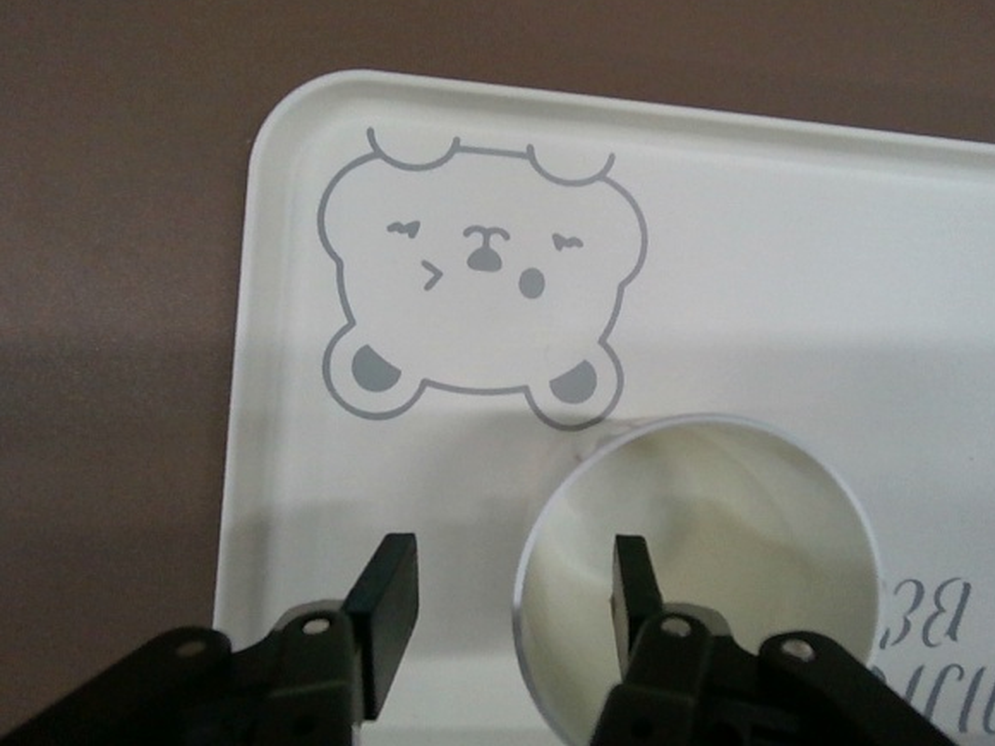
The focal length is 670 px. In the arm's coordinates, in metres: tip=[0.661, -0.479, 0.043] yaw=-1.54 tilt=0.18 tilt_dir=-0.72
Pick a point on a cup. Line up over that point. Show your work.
Cup: pixel (760, 539)
Where the gripper would land: (512, 593)
Offset right in the picture ≈ 0.074 m
Offset up in the picture ≈ 0.004 m
Picture right, in the arm's axes = (cos(yaw), sin(yaw)) = (cos(-1.54), sin(-1.54)) = (0.031, -1.000)
Picture up, in the arm's axes = (-sin(yaw), cos(yaw)) = (1.000, 0.031)
Move = offset right · picture right + offset up · picture up = 0.074 · (0.031, -1.000) + 0.004 · (1.000, 0.031) = (0.006, -0.074) m
Target = tip + move = (0.661, -0.479) + (0.006, -0.074) = (0.667, -0.553) m
Length of the move = √(0.006² + (-0.074)²) = 0.074 m
Lined up to begin with (within 0.02 m)? 0.074 ≥ 0.02, so no
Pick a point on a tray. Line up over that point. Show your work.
Tray: pixel (493, 273)
Where the gripper would land: (512, 593)
Offset right in the picture ≈ -0.002 m
Offset up in the picture ≈ 0.086 m
Picture right, in the arm's axes = (cos(yaw), sin(yaw)) = (cos(-1.54), sin(-1.54)) = (0.031, -1.000)
Picture up, in the arm's axes = (-sin(yaw), cos(yaw)) = (1.000, 0.031)
Move = offset right · picture right + offset up · picture up = -0.002 · (0.031, -1.000) + 0.086 · (1.000, 0.031) = (0.086, 0.005) m
Target = tip + move = (0.661, -0.479) + (0.086, 0.005) = (0.747, -0.474) m
Length of the move = √(0.086² + 0.005²) = 0.086 m
Lined up to begin with (within 0.02 m)? 0.086 ≥ 0.02, so no
